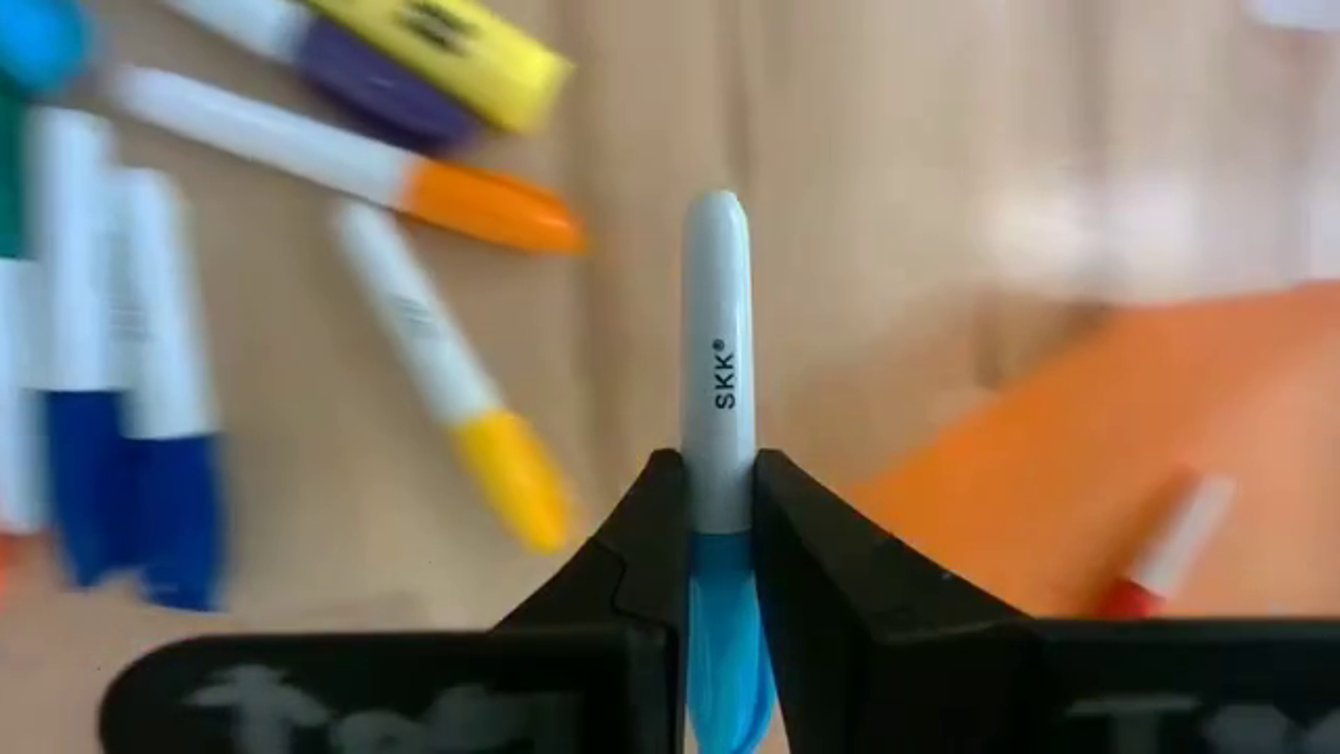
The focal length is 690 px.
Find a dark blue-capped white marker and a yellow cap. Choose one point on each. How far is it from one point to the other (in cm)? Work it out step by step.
Dark blue-capped white marker: pixel (72, 223), depth: about 12.5 cm
Yellow cap: pixel (509, 461), depth: about 15.8 cm
Offset in the image plane: about 8.8 cm
Depth offset = 15.8 - 12.5 = 3.3 cm
Straight-line distance = sqrt(offset in the image plane^2 + depth offset^2) = sqrt(8.8^2 + 3.3^2) = 9.4 cm
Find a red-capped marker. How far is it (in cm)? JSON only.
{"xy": [1133, 600], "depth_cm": 23.3}
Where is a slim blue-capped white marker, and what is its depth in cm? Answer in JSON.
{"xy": [733, 692], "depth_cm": 9.8}
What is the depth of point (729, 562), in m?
0.096
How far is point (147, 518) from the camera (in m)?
0.132
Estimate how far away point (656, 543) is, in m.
0.074
